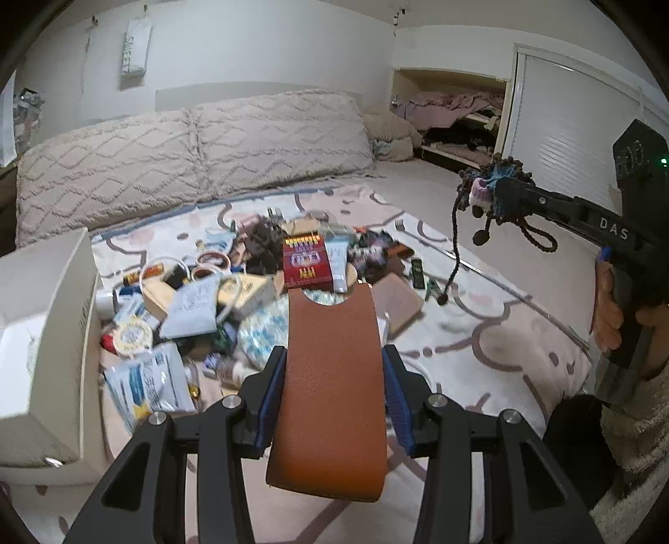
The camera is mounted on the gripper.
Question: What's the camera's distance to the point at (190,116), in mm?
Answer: 625 millimeters.

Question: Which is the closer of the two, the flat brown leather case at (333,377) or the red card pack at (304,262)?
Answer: The flat brown leather case.

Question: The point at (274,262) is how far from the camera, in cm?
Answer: 35.7 centimeters.

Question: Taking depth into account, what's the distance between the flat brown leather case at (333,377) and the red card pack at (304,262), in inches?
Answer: 8.6 inches.

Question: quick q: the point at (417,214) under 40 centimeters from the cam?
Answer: No.

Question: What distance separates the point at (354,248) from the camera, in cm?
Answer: 37.5 centimeters.

